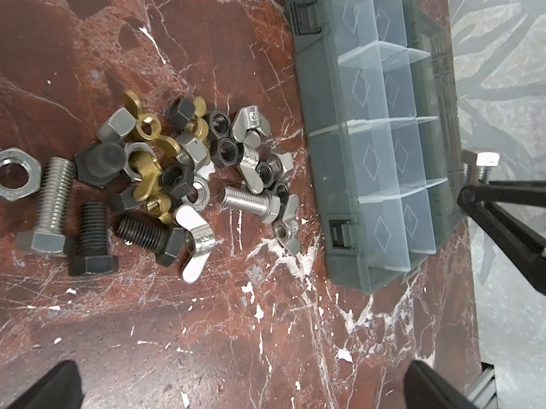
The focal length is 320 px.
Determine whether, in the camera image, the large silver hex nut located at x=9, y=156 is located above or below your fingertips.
The large silver hex nut located at x=9, y=156 appears above the fingertips in the camera image.

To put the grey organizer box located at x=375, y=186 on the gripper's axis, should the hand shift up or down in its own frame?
You'd move down.

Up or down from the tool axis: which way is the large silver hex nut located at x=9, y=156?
Go up.

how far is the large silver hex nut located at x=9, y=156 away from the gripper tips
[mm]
156 mm from the fingertips.

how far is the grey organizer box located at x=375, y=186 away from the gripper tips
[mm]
292 mm from the fingertips.

